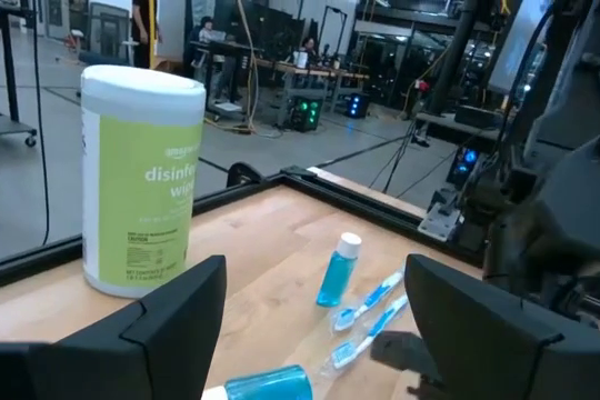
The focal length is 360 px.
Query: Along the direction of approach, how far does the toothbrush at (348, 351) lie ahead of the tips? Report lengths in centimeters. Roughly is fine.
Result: 18 centimeters
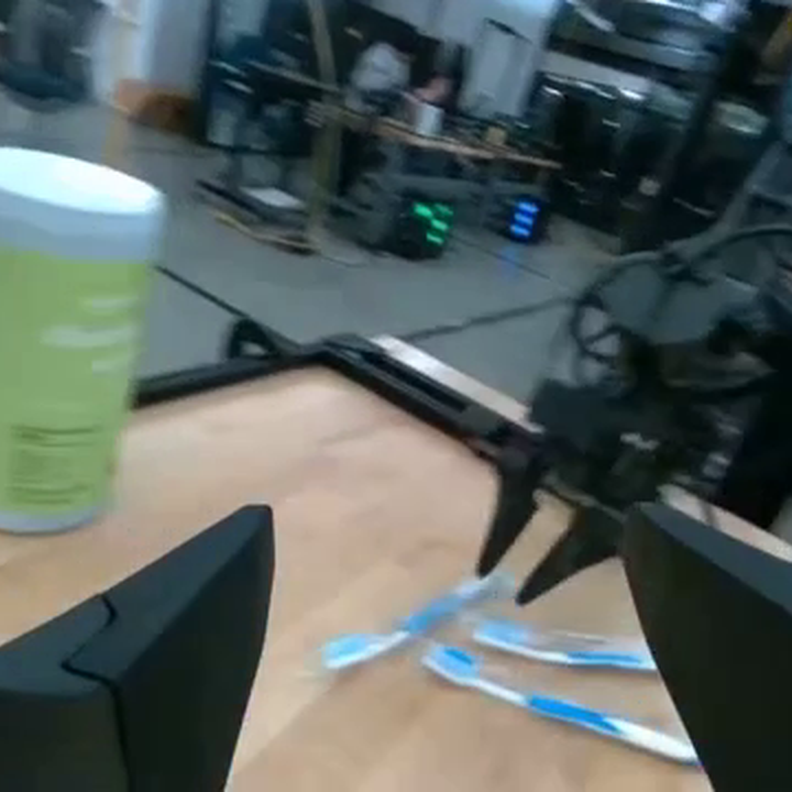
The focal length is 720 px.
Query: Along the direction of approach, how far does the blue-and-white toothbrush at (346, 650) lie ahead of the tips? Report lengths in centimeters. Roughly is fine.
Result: 26 centimeters
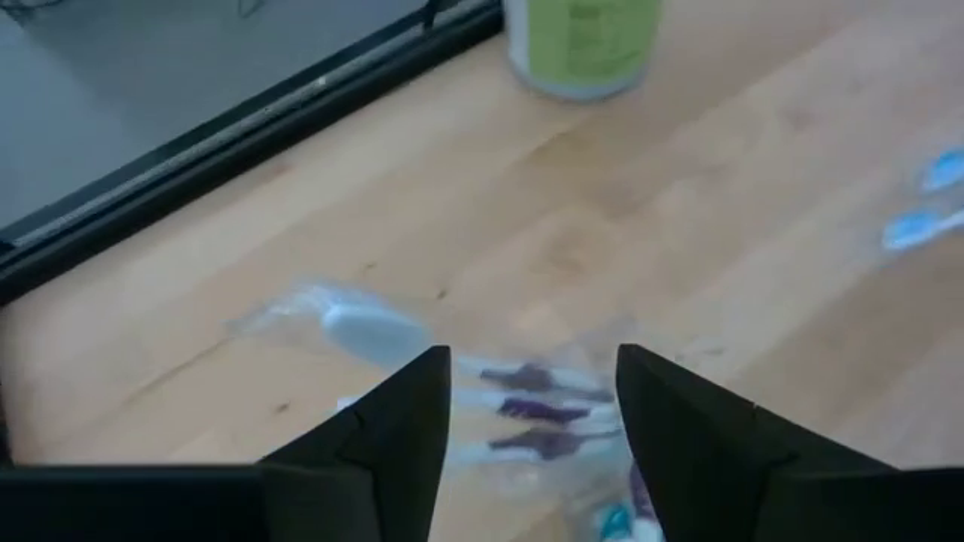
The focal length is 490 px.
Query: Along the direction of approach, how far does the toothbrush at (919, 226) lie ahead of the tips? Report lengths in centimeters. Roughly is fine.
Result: 18 centimeters
